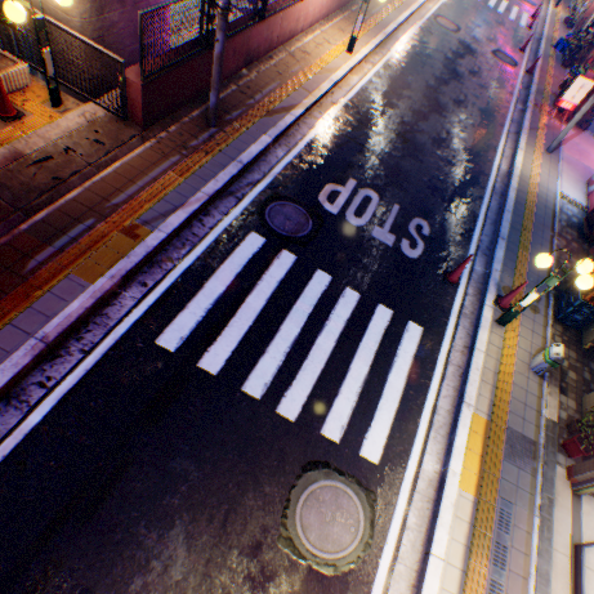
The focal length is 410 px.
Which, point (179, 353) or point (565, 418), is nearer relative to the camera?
point (179, 353)

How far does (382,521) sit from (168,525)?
303 cm

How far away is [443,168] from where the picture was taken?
12463mm

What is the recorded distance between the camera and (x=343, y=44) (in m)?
14.9

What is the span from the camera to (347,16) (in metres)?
16.5

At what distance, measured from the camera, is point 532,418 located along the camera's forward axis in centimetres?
748

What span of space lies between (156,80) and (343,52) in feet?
27.0

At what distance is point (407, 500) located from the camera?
6148 mm

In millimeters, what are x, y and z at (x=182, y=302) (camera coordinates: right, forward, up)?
(-1927, 7298, -127)

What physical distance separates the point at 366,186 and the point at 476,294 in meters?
3.92

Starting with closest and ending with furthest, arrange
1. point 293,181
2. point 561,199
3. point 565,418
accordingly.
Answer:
point 565,418 → point 293,181 → point 561,199

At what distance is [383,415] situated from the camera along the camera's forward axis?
6947mm

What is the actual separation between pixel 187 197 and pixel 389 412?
566 cm

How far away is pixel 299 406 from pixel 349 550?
2.24 m

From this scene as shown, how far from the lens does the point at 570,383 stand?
8.33 metres

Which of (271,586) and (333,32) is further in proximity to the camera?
(333,32)

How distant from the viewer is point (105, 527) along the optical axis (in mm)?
5073

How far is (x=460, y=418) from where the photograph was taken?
7065 mm

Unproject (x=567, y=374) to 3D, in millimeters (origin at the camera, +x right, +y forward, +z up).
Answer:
(5975, 8466, -1714)

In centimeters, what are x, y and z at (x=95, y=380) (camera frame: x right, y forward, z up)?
(-286, 614, -124)

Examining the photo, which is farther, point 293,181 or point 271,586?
point 293,181

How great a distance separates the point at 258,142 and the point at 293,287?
412cm

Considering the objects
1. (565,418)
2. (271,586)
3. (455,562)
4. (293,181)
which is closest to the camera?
(271,586)
